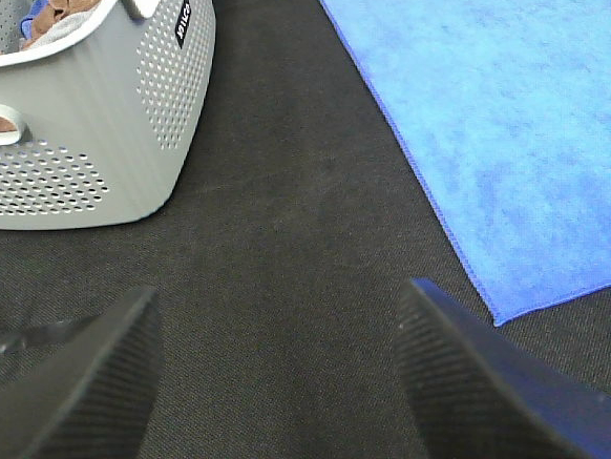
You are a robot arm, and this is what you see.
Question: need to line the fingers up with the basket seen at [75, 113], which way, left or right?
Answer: left

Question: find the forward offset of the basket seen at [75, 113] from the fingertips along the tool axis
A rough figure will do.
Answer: 23 cm

